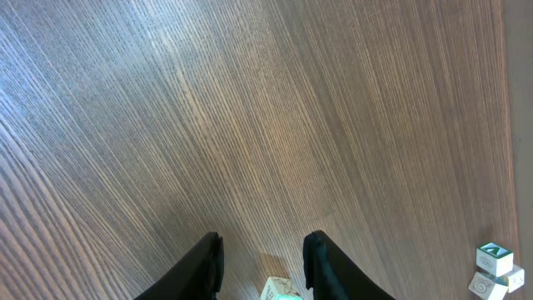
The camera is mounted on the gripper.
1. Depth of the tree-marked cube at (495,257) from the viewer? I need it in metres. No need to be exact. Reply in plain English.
Roughly 0.38 meters.
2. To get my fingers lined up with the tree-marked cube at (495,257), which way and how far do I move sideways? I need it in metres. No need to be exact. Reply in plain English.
Just about 0.32 meters right.
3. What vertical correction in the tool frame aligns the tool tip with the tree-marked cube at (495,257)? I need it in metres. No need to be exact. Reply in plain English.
0.23 meters down in the tool frame.
